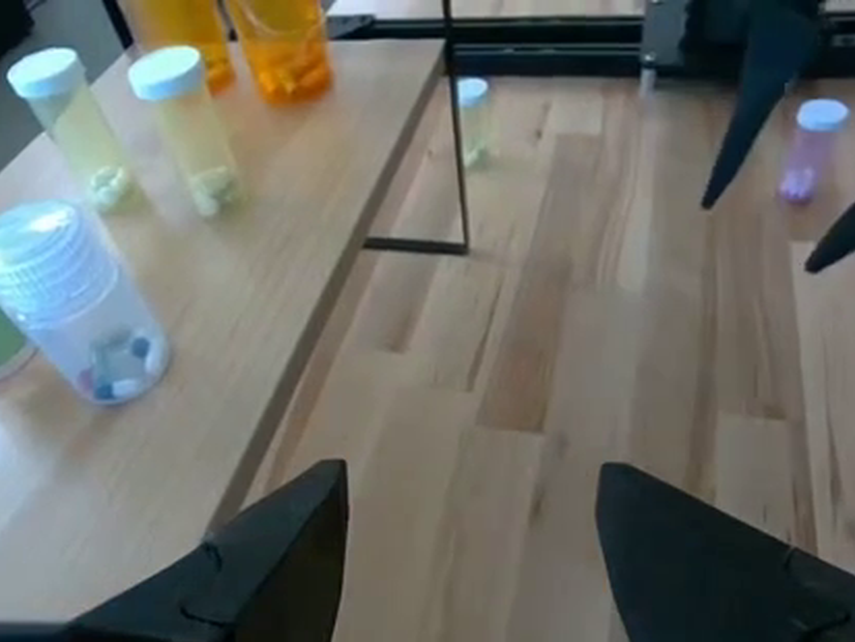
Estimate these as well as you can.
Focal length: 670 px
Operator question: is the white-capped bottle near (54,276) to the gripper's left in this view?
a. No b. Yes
b

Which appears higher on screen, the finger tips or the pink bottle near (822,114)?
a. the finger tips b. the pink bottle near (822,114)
b

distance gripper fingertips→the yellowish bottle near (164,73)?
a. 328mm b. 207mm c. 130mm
b

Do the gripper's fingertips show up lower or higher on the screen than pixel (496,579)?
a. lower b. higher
b

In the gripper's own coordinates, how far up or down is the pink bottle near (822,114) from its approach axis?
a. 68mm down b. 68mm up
b

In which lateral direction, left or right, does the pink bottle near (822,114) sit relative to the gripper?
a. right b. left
a

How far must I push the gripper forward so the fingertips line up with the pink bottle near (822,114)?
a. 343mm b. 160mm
a

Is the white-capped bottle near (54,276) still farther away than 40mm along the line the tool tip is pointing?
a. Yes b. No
a

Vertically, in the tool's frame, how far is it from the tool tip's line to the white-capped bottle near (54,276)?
18mm up

